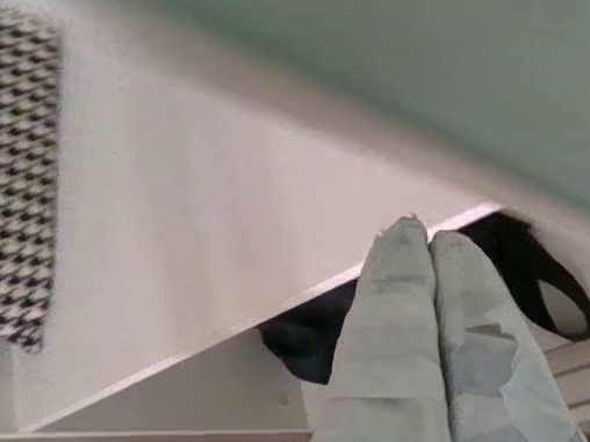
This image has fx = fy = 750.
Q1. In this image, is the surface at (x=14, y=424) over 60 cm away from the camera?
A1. yep

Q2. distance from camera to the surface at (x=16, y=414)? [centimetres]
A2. around 79.1 cm

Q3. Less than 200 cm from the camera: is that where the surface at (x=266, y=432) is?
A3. yep

